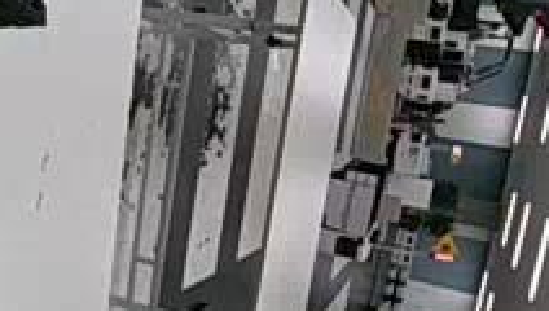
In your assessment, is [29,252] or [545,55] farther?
[545,55]

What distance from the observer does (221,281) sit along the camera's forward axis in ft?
10.561

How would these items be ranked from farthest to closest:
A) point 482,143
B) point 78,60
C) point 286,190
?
point 482,143, point 286,190, point 78,60

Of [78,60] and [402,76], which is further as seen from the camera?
[402,76]

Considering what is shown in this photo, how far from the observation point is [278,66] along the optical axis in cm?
354.6

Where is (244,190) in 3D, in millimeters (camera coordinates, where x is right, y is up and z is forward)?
(-181, -213, 3346)

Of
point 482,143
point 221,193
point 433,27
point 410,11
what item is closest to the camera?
point 221,193

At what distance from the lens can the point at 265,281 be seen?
53.03 inches

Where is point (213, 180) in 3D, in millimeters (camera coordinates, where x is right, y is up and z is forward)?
(-313, -129, 2854)

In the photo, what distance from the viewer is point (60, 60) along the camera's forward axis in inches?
20.74

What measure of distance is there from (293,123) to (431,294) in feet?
37.729

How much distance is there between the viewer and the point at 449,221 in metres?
11.777

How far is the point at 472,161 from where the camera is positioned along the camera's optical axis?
11755 mm

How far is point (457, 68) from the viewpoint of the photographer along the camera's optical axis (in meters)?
9.501

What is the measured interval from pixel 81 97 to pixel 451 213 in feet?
39.058

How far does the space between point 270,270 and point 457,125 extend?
11.194 meters

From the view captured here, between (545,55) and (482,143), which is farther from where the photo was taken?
(482,143)

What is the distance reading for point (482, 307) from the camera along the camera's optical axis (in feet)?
37.522

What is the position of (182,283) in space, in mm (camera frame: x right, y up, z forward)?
(-450, -626, 2687)

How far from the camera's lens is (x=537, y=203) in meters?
9.181

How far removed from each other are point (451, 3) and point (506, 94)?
341.8cm

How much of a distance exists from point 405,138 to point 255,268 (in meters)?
5.625

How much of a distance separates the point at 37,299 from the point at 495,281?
1160.1 centimetres
